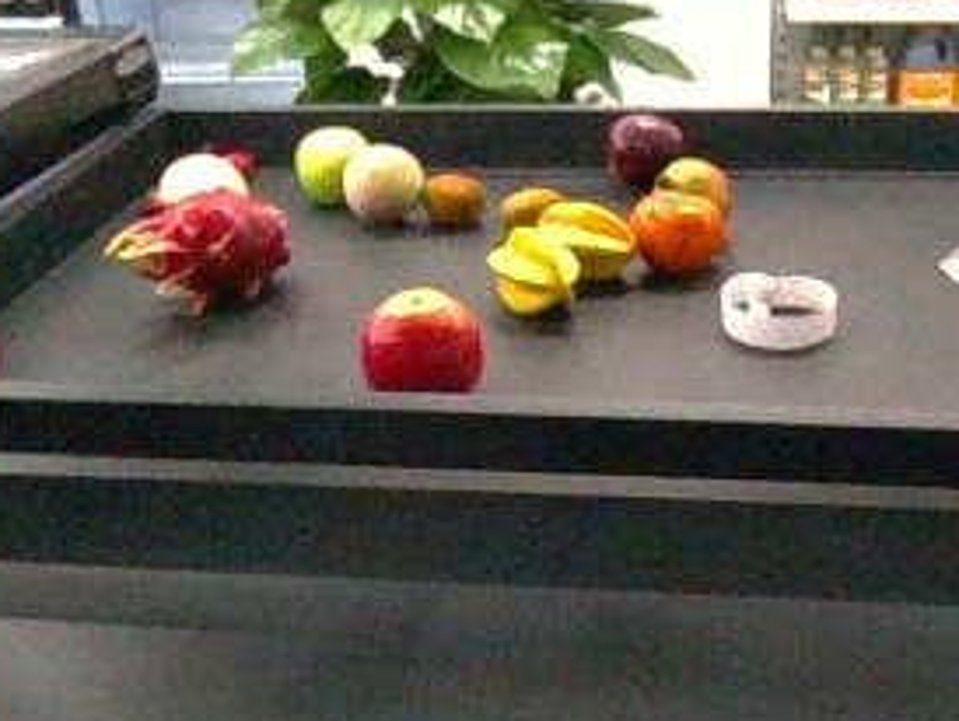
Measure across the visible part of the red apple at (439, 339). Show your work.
Physical size ≈ 8.8 cm
Opposite edges: (362, 339), (481, 339)
Apparent size = 481 − 362 = 119 px
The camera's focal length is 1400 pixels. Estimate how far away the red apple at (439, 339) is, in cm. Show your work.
Distance from the camera = focal length × physical size ÷ apparent size = 1400 × 8.8 ÷ 119 = 103.5 cm
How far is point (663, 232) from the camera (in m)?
1.273
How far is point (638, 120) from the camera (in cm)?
148.7
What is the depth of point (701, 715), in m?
0.752
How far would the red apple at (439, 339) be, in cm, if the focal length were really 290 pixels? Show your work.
Distance from the camera = focal length × physical size ÷ apparent size = 290 × 8.8 ÷ 119 = 21.4 cm
